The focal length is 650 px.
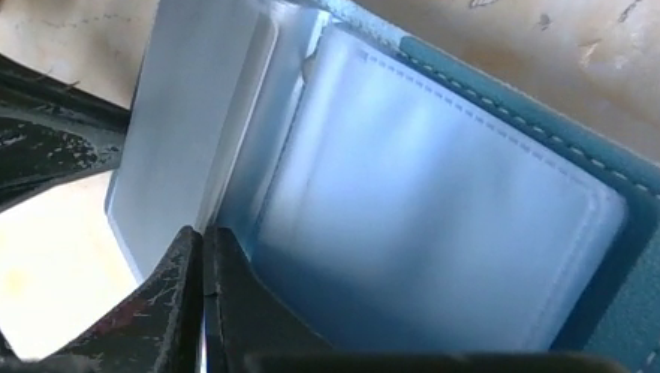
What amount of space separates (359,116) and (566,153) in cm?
3.6

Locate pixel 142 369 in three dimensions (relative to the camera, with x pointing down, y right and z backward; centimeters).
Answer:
(2.0, -2.1, -7.1)

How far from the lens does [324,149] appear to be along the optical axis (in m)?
0.126

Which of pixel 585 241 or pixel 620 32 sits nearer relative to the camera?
pixel 585 241

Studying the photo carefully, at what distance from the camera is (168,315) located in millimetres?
90

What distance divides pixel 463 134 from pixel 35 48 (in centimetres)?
18.5

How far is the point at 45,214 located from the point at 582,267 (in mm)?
206

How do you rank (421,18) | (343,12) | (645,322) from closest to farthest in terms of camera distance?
(645,322)
(343,12)
(421,18)

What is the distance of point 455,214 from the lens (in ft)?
0.357

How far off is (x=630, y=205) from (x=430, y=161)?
0.097 feet

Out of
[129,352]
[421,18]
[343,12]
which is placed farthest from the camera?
[421,18]

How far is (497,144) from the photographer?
0.337 feet

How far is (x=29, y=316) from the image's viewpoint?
0.258m

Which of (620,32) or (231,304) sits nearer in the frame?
(231,304)

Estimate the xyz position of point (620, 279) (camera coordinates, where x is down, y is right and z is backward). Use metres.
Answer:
(0.013, 0.040, -0.098)

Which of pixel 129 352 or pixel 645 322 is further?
pixel 645 322

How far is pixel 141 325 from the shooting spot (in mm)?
86

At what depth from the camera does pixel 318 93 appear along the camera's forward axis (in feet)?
0.413

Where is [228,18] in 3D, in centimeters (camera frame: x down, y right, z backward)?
(-3.6, -2.2, -13.8)

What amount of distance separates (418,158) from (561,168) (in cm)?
2.3

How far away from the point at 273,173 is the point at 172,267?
3.4 centimetres

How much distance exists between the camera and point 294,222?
13.2cm

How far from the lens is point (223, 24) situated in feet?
0.457
